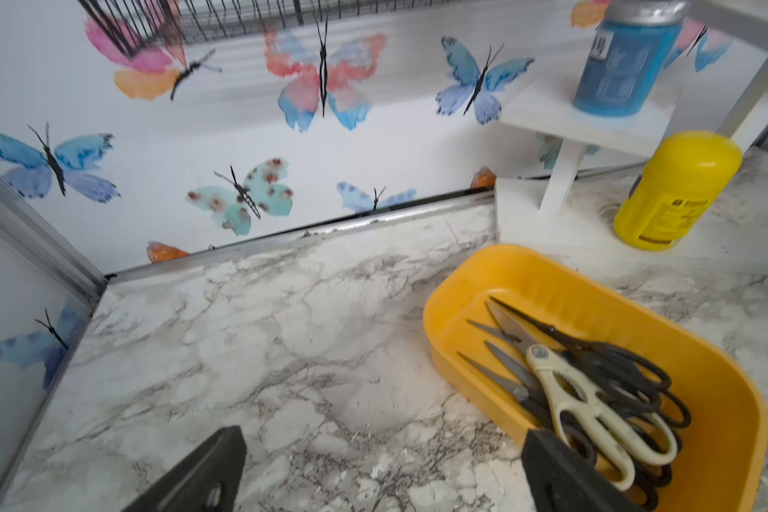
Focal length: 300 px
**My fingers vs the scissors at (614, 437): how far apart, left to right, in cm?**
right: 18 centimeters

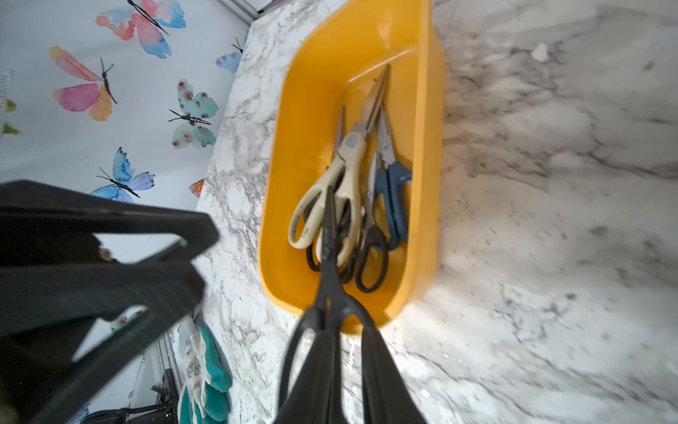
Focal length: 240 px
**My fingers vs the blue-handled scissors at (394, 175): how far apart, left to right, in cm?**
right: 4 centimeters

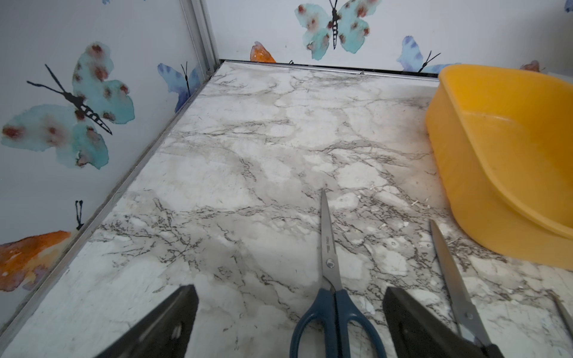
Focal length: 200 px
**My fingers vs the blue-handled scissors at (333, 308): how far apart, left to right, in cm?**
right: 3 centimeters

